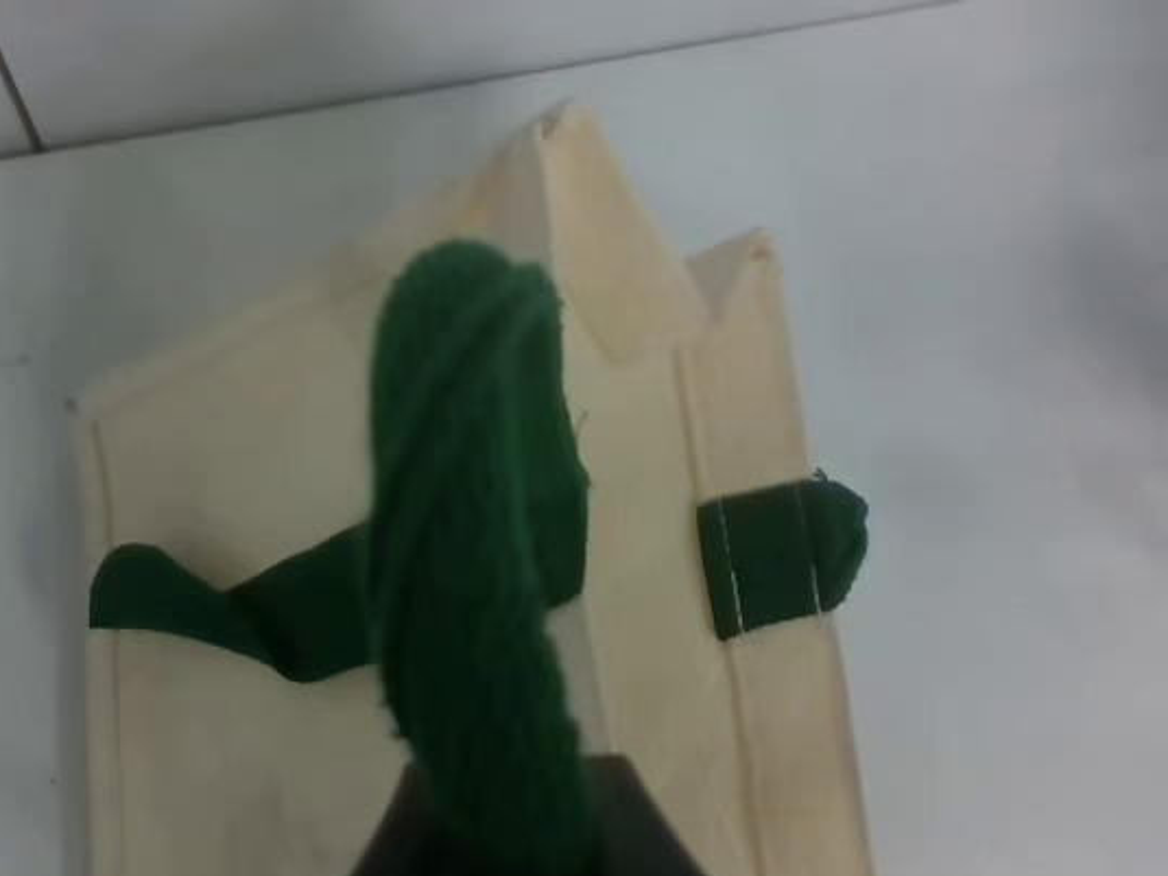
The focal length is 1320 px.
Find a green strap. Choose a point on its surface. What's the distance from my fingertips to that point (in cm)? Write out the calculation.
Where the fingertips would meet: pixel (517, 855), depth ≈ 12.4 cm
Green strap: pixel (787, 545), depth ≈ 46.2 cm
Forward = object depth − fingertip depth = 46.2 − 12.4 = 33.8 cm
Right of the fingertips ≈ 10.3 cm
Down from the fingertips ≈ -2.6 cm
Total distance = √(forward² + right² + down²) = √(33.8² + 10.3² + (-2.6)²) = 35.4 cm
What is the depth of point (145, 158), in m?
0.488
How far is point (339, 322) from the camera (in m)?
0.468
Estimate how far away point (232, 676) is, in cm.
44.9
